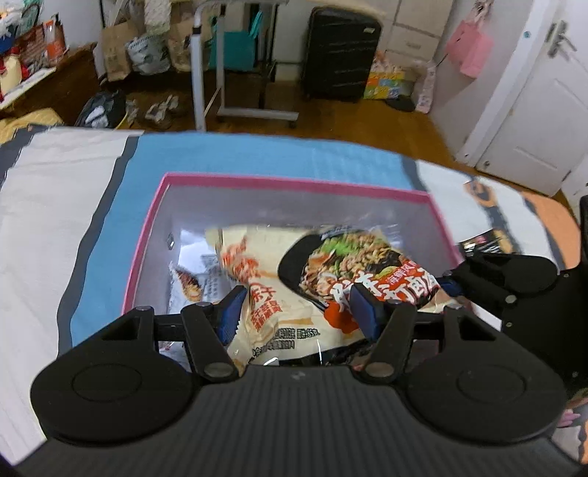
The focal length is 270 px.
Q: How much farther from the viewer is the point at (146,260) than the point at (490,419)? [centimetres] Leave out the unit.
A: 15.9
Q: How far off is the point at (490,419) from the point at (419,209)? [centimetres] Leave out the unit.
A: 28.5
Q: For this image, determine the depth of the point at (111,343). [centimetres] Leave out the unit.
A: 6.1
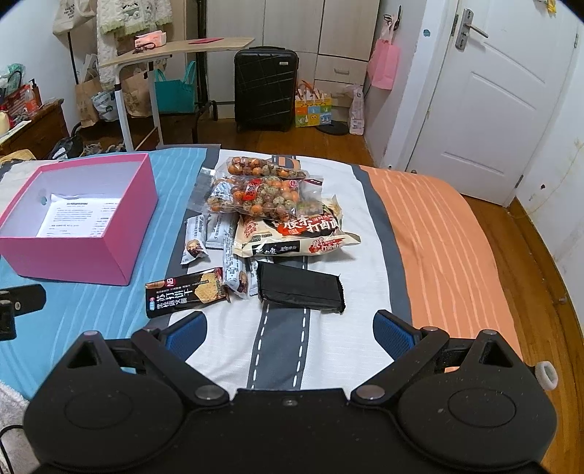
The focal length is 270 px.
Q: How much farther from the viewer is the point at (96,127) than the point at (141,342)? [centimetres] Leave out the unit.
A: 138.8
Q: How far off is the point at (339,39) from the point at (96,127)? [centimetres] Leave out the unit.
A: 179.5
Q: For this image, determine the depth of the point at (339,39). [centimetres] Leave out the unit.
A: 133.8
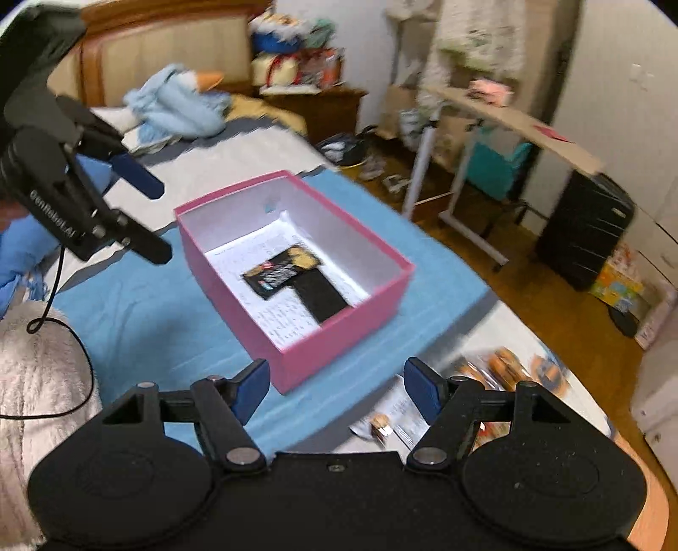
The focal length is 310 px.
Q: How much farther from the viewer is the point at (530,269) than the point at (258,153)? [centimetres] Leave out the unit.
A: 50.0
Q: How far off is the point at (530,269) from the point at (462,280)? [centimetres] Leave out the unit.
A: 104.9
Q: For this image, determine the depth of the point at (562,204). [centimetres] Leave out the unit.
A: 113.1
